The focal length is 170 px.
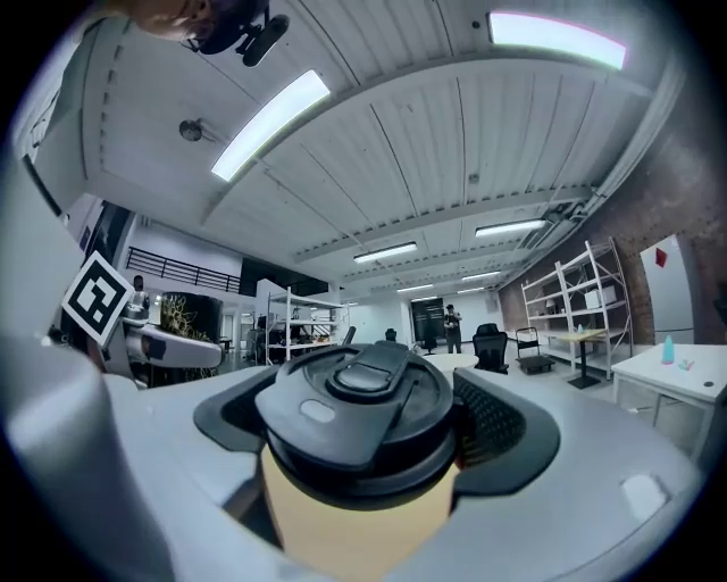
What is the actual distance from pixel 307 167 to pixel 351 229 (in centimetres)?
125.5

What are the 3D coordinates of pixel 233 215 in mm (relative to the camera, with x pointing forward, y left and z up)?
(1957, 1893, 1051)

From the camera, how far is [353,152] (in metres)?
1.37

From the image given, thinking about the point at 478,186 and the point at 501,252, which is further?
the point at 501,252

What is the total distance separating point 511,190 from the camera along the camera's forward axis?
169.3 centimetres

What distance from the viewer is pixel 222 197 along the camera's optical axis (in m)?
1.48

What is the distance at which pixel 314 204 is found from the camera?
2024 millimetres

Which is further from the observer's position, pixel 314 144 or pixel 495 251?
pixel 495 251

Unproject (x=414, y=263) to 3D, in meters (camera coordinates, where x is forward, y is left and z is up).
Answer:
(4.050, -1.128, 0.643)

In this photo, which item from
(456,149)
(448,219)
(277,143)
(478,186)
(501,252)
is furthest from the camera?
(501,252)

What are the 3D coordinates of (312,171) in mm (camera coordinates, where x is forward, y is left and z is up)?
(1529, 563, 1227)

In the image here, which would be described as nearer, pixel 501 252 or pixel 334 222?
pixel 334 222

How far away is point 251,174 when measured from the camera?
1.28 m

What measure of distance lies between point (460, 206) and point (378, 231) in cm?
125.9

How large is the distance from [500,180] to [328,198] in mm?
2143

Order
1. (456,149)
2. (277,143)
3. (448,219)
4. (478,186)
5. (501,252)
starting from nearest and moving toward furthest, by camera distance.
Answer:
1. (277,143)
2. (456,149)
3. (478,186)
4. (448,219)
5. (501,252)

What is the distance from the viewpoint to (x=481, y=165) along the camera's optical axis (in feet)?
4.66

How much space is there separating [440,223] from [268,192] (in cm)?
226.6

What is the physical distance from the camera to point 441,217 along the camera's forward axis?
7.226 ft

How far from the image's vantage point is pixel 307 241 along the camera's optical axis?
2911 mm

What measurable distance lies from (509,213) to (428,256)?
1921mm

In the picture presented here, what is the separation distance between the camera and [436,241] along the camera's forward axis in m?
3.15

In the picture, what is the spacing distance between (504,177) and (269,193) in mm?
2834
